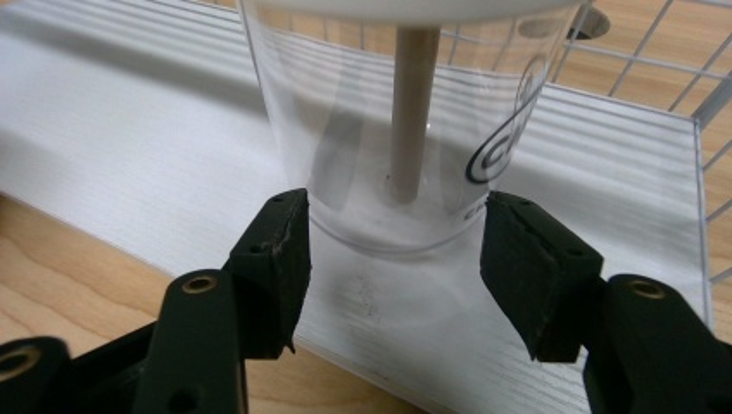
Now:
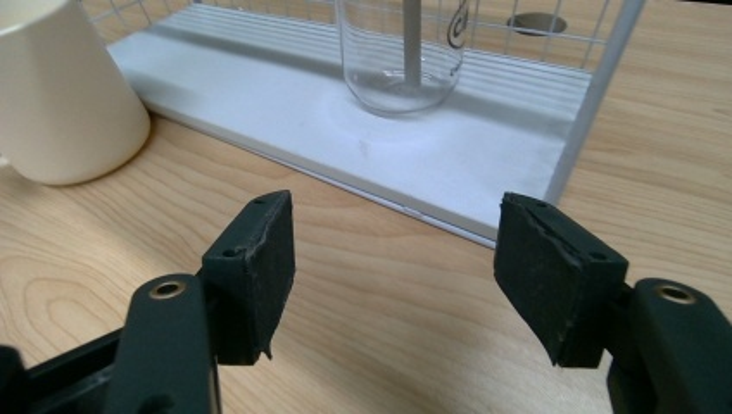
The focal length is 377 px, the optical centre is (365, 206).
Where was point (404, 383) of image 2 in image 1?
out of view
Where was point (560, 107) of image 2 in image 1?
[668, 191]
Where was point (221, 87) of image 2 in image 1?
[109, 144]
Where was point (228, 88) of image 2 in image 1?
[121, 148]
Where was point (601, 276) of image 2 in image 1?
on the gripper
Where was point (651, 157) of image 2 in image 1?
out of view
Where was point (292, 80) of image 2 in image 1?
[229, 131]
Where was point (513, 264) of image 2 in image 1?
on the gripper
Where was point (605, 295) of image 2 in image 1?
on the gripper
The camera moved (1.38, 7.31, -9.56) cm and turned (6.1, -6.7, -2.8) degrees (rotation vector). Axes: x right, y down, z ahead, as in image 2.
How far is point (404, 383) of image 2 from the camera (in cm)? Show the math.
Same point in image 1: out of view, so can't triangulate
Depth: about 14.3 cm
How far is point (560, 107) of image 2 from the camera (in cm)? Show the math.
Same point in image 1: (668, 191)
Lens distortion: small
Without the rotation = (668, 191) rotated by (-6.1, 6.7, 2.8) degrees = (749, 250)
Shift in x = 749 - 560 = 189 px
Pixels from centre = 749 - 365 = 384 px
Depth = (focal length * move right - pixels from centre * move ahead) / shift = (377 * 1.38 - 384 * (-9.56)) / 189 = (520.26 - (-3671.04)) / 189 = 4191.3 / 189 = 22.2 cm
